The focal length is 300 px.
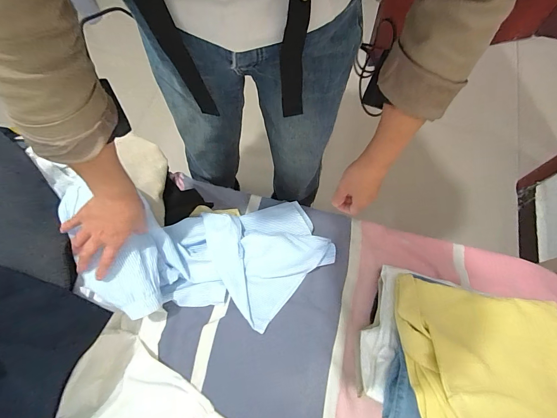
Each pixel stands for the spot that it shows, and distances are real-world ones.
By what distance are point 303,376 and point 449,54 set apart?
536 mm

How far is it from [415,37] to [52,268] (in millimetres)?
574

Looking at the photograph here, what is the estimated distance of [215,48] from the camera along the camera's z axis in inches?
15.94

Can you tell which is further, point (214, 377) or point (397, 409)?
point (214, 377)

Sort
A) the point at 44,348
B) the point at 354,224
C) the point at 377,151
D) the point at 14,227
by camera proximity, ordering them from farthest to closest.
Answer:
the point at 354,224, the point at 14,227, the point at 44,348, the point at 377,151

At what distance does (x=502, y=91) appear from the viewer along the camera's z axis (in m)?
1.41

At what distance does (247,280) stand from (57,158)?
35.9 cm

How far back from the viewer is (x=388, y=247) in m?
0.64

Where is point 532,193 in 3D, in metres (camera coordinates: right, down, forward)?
(0.982, -0.060, 1.090)

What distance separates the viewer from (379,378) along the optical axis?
449mm

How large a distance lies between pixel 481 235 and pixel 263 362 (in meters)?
1.14

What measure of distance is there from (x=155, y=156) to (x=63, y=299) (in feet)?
1.06

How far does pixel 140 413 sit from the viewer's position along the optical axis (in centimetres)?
52.1

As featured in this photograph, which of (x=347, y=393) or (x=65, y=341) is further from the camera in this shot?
(x=347, y=393)

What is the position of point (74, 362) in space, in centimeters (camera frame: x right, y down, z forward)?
(-28.7, 21.9, 44.9)

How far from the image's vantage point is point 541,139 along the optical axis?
1210 mm

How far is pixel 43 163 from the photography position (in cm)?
54.5

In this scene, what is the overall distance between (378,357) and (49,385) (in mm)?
473

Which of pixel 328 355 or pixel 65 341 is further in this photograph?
pixel 328 355

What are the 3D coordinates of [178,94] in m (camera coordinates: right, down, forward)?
(-0.182, -0.212, 0.592)

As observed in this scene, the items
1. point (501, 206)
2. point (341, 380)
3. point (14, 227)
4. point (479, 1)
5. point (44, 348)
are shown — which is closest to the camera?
point (479, 1)

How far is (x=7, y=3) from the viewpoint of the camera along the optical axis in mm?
237

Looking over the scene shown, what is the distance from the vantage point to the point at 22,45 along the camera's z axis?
271 millimetres
